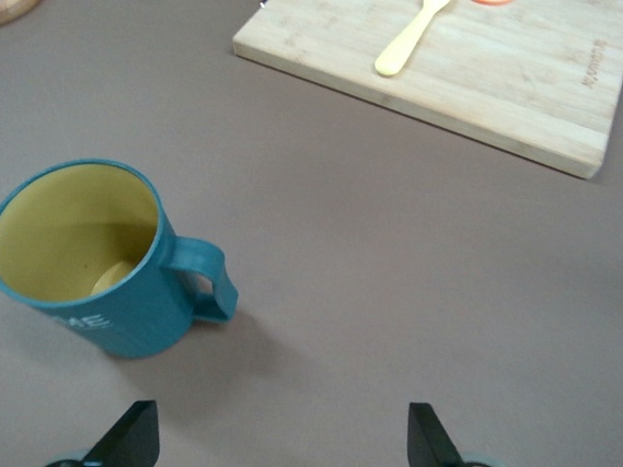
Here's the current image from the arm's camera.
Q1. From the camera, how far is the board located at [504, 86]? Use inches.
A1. About 14.1 in.

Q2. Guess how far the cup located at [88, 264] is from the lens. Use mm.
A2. Depth: 270 mm.

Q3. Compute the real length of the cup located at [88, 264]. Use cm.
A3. It measures roughly 11.8 cm.

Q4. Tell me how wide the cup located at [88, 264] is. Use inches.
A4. roughly 2.7 in

